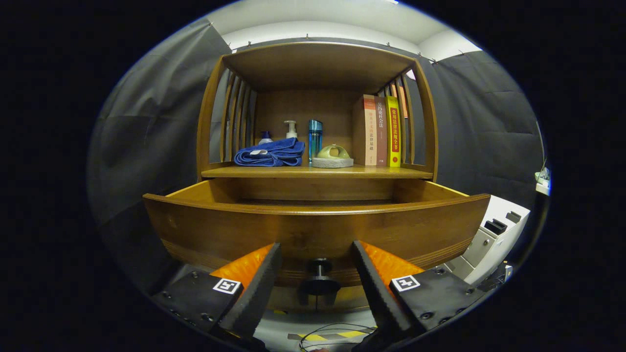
Could you check if the small dark-capped bottle at [265, 137] is closer to the camera than 80 cm? Write 1 for yes and 0 for no. Answer: 1
How far is the tall blue bottle at [315, 139] from where the picture was taken? Report lengths in cm. Use a full sentence. Answer: The tall blue bottle at [315, 139] lies at roughly 59.8 cm from the camera.
Need the camera-distance difference: the pale pump bottle at [291, 129] minus the cabinet at [313, 68]. Report lengths in cm. Use a full sentence. Answer: The range offset of the pale pump bottle at [291, 129] beyond the cabinet at [313, 68] is 19.2 cm.
Can you tell how far the surface at [345, 132] is from the camera? Report lengths in cm. Use a full sentence. Answer: From the lens, the surface at [345, 132] is about 65.0 cm away.
Compared with the surface at [365, 201], is the surface at [278, 102] farther from the camera? Write 1 for yes and 0 for no. Answer: 1
What is the depth value of the surface at [372, 194]? Report lengths in cm. Use a full sentence. Answer: Measured from the camera, the surface at [372, 194] is 50.7 cm away.
